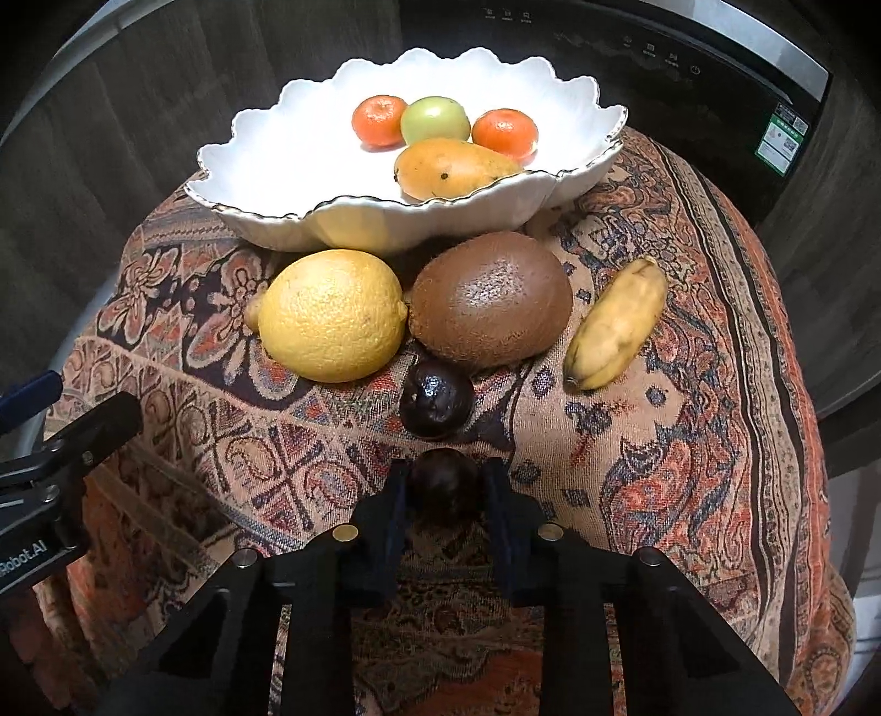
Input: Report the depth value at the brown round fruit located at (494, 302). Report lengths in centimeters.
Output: about 11.3 cm
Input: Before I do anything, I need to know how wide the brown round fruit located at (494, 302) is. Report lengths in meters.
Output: about 0.062 m
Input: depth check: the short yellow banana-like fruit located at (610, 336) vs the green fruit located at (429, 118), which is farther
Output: the green fruit
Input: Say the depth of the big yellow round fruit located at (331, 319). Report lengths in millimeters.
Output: about 109 mm
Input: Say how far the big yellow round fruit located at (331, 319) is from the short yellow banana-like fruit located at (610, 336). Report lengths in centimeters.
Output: about 10.5 cm
